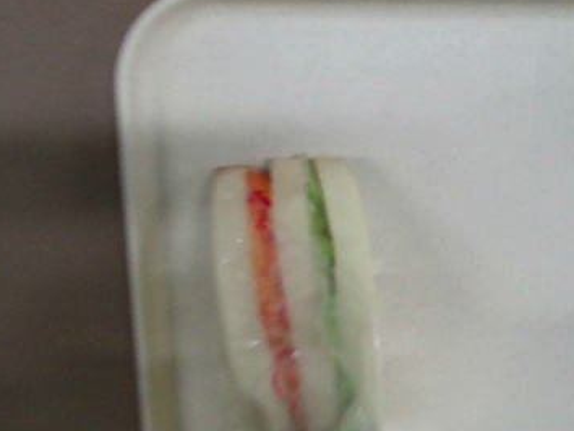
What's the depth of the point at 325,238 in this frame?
I'd say 17.6 cm.
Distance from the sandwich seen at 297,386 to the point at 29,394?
It comes to 13.6 cm.
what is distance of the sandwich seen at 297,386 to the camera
Depth: 16.5 cm.
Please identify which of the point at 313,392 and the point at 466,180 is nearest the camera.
The point at 313,392 is closer.
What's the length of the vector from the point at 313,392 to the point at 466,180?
10.7 cm or so.
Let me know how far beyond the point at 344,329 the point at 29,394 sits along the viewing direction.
Looks like 8.1 cm.
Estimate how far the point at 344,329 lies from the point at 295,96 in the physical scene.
I'd say 9.4 cm.
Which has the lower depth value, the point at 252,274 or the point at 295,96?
The point at 252,274 sits closer.
